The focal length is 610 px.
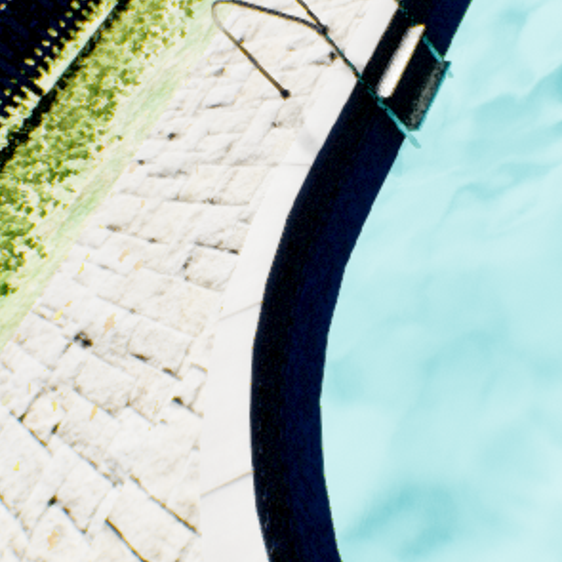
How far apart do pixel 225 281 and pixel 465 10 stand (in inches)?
119

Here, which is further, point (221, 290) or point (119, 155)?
point (119, 155)

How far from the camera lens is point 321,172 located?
3980 millimetres

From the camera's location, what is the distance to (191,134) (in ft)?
17.5

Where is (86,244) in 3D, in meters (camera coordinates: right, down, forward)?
(-1.69, -0.36, 5.55)

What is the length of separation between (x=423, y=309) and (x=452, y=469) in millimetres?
1230

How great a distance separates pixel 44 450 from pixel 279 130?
2.62m

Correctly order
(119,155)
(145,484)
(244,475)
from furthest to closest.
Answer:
(119,155) > (145,484) > (244,475)

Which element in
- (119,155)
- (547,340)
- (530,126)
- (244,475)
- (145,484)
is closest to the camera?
(244,475)

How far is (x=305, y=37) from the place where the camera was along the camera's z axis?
4.85 meters

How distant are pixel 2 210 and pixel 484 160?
5.74 m

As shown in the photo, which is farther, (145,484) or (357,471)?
(357,471)

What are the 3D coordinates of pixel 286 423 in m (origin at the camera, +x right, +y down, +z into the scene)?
(0.05, 0.74, 3.49)

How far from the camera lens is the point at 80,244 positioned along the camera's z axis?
5.63m

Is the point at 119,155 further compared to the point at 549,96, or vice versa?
the point at 119,155

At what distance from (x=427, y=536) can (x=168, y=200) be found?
3.04m

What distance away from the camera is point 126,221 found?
526cm

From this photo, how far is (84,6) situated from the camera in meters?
9.90

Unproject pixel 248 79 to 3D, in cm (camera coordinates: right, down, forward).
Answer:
(-28, -177, 515)

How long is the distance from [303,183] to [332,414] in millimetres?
1424

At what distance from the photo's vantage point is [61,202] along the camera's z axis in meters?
6.68

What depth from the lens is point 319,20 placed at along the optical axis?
4.60 metres

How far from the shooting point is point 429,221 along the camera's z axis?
478 cm
